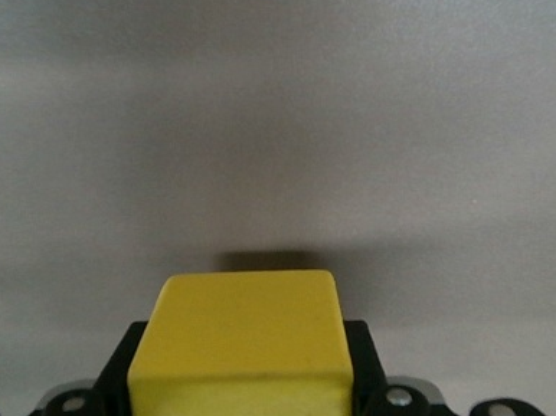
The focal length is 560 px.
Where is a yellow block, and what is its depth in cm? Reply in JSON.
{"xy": [242, 369], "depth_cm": 12.0}
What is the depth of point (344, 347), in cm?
12.8
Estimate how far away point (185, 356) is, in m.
0.125
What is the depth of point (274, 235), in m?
0.175
